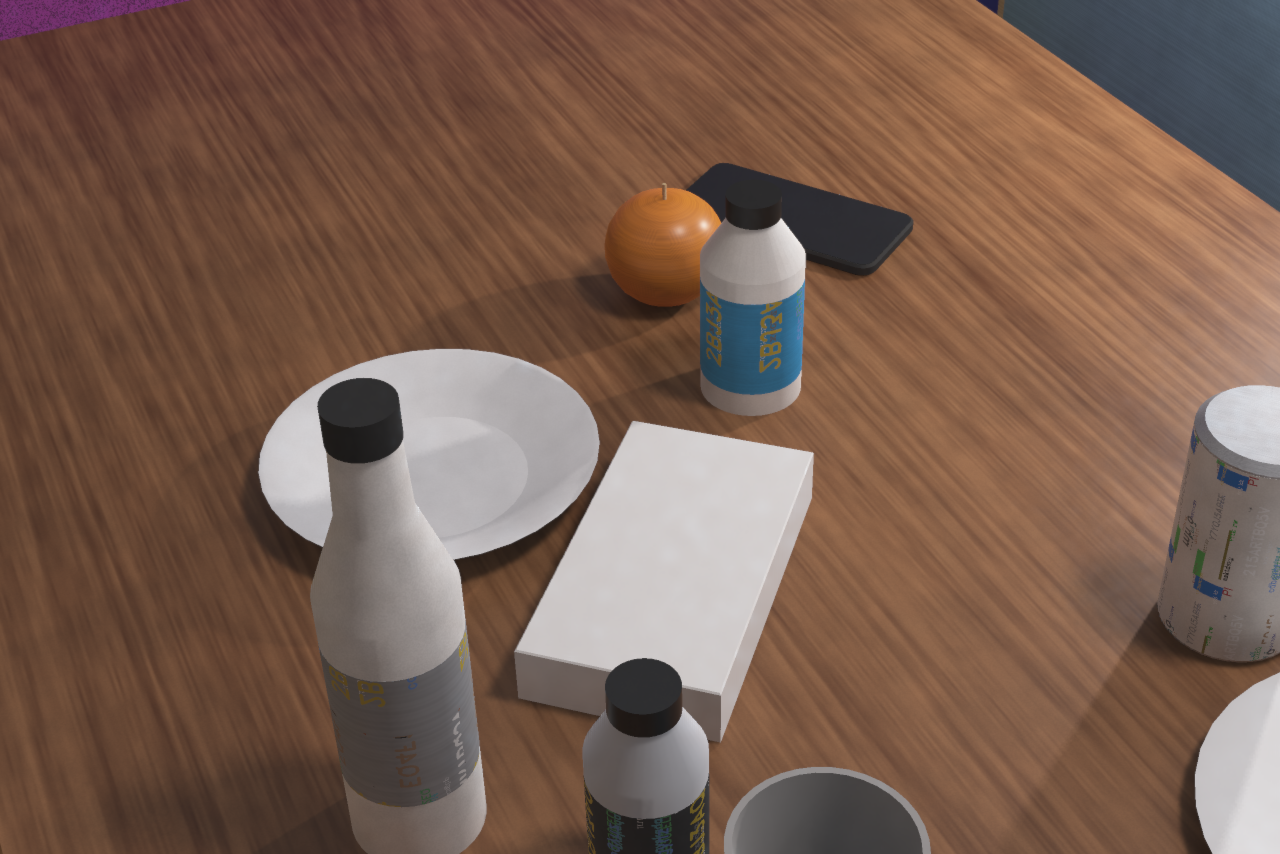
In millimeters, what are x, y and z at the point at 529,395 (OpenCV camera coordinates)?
(-62, -18, 1044)

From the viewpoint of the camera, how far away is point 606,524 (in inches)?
36.64

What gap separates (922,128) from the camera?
4.265 ft

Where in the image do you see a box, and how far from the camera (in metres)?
(669,571), 0.903 metres

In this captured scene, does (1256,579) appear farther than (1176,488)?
No

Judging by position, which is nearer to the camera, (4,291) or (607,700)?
(607,700)

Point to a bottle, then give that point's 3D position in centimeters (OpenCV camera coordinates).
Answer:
(393, 640), at (-9.5, 8.3, 72.2)

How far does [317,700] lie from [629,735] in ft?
0.730

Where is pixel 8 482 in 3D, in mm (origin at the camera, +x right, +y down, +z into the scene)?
(-345, 30, 1019)

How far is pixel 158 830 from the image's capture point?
32.53 inches

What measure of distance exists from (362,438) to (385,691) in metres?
0.117

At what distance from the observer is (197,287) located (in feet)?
3.823

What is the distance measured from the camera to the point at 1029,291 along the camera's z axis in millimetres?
1140

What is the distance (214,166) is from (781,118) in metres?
0.396

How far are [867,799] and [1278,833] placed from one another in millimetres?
203

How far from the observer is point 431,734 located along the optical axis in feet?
2.495

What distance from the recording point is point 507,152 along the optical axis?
128.8cm

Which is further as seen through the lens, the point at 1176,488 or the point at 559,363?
the point at 559,363

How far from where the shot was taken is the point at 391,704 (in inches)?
29.27
